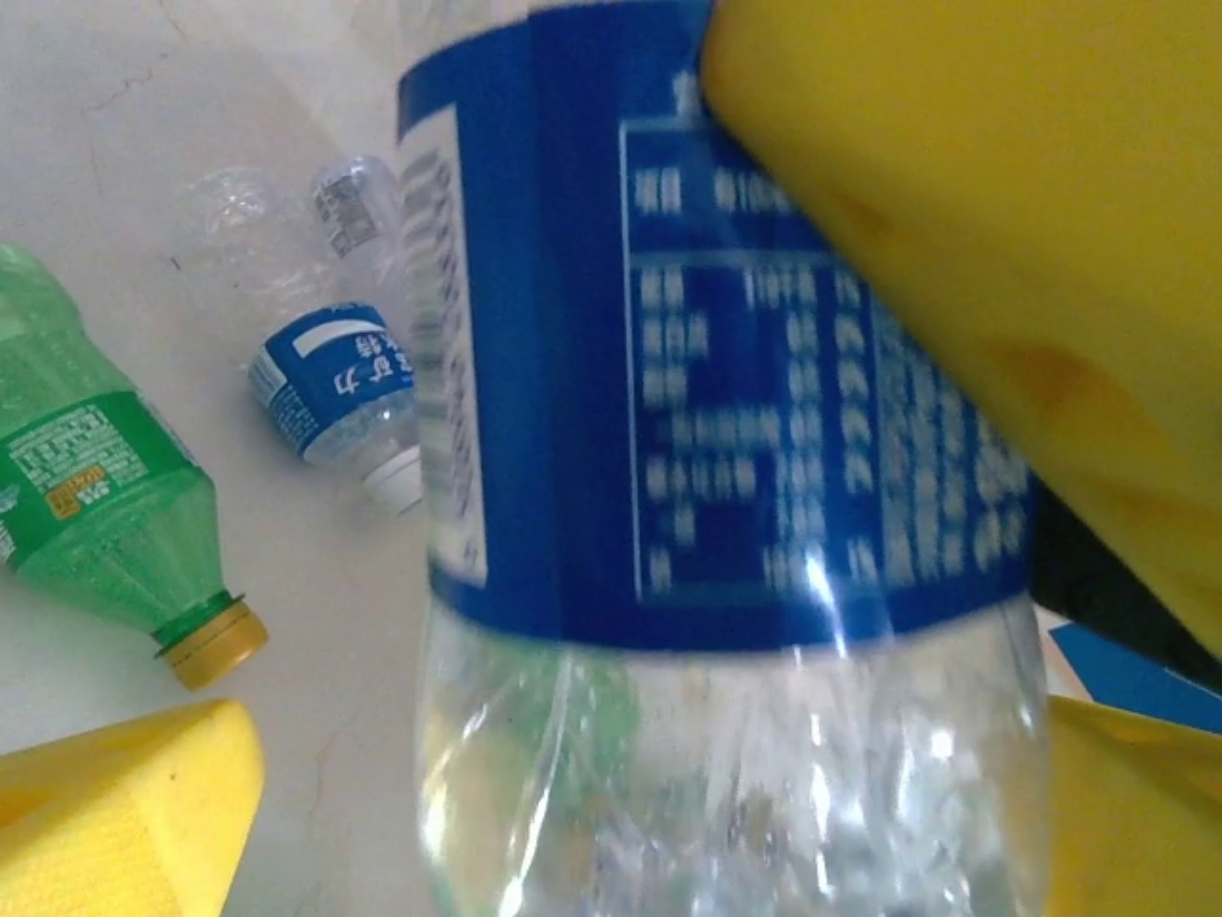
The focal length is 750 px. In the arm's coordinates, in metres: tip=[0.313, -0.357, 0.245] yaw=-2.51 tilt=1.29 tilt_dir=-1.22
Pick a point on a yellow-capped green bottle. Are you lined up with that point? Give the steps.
Yellow-capped green bottle: at (96, 497)
Spot straight below the gripper: below the image
Gap right in the image ≈ -0.059 m
Gap up in the image ≈ 0.101 m
Image right, in the arm's axes = (cos(yaw), sin(yaw)) = (cos(-2.51), sin(-2.51)) = (-0.807, -0.590)
Image up, in the arm's axes = (-sin(yaw), cos(yaw)) = (0.590, -0.807)
Move = gap right × image right + gap up × image up = -0.059 × (-0.807, -0.590) + 0.101 × (0.590, -0.807) = (0.107, -0.047) m
New position = tip + move = (0.313, -0.357) + (0.107, -0.047) = (0.420, -0.404) m
Distance to move = √(0.107² + (-0.047)²) = 0.117 m
Lined up (within 0.02 m)? 0.117 ≥ 0.02, so no
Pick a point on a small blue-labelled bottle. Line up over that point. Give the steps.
Small blue-labelled bottle: at (335, 392)
Spot straight below the gripper: below the image
Gap right in the image ≈ -0.003 m
Gap up in the image ≈ 0.187 m
Image right, in the arm's axes = (cos(yaw), sin(yaw)) = (cos(-2.51), sin(-2.51)) = (-0.807, -0.590)
Image up, in the arm's axes = (-sin(yaw), cos(yaw)) = (0.590, -0.807)
Move = gap right × image right + gap up × image up = -0.003 × (-0.807, -0.590) + 0.187 × (0.590, -0.807) = (0.113, -0.149) m
New position = tip + move = (0.313, -0.357) + (0.113, -0.149) = (0.426, -0.506) m
Distance to move = √(0.113² + (-0.149)²) = 0.187 m
Lined up before moving (within 0.02 m)? 0.187 ≥ 0.02, so no
